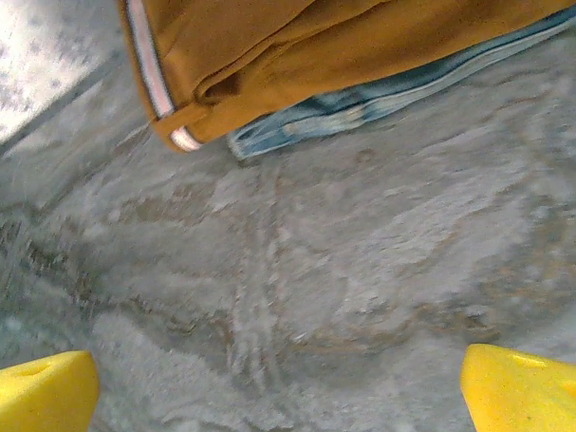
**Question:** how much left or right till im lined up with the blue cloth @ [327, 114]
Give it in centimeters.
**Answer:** right: 4 centimeters

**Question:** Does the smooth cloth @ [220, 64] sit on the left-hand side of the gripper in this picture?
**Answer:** yep

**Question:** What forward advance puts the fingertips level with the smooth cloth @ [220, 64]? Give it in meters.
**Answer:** approximately 0.17 meters

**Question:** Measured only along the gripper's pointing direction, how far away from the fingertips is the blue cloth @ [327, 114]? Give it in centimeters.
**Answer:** approximately 22 centimeters

